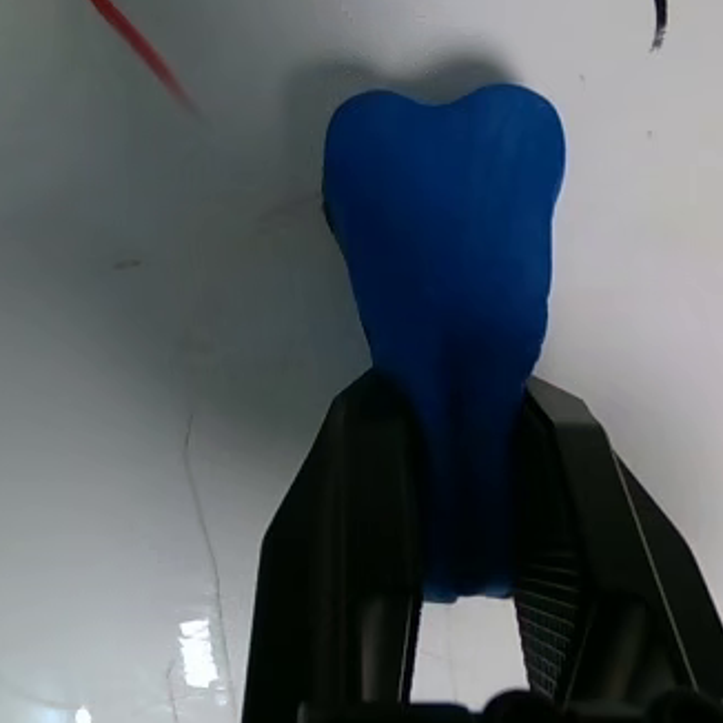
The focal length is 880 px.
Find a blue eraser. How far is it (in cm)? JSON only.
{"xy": [442, 194], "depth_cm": 12.0}
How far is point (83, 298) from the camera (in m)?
0.151
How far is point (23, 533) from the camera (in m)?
0.156
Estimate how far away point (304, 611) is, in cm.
8.0
